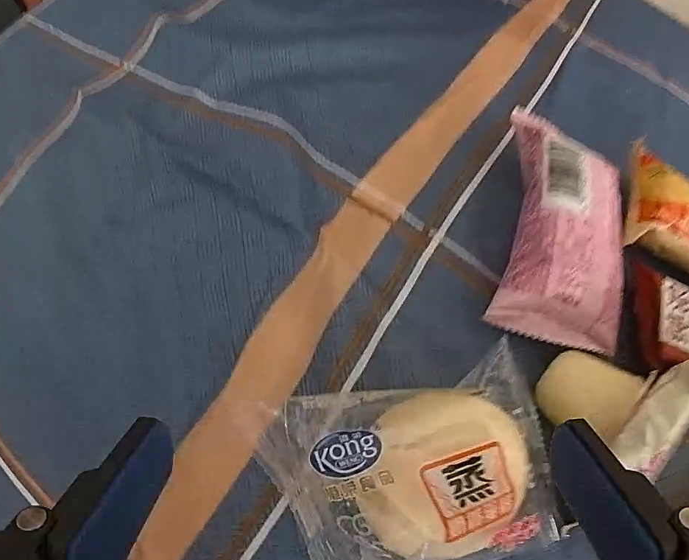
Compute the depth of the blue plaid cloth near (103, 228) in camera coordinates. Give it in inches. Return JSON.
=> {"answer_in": 7.7}
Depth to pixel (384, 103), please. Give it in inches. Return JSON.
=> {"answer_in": 8.9}
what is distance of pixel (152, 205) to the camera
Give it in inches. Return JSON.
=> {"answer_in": 7.9}
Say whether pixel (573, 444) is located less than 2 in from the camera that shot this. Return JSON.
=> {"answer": false}
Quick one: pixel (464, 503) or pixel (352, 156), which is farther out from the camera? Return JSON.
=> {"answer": "pixel (352, 156)"}
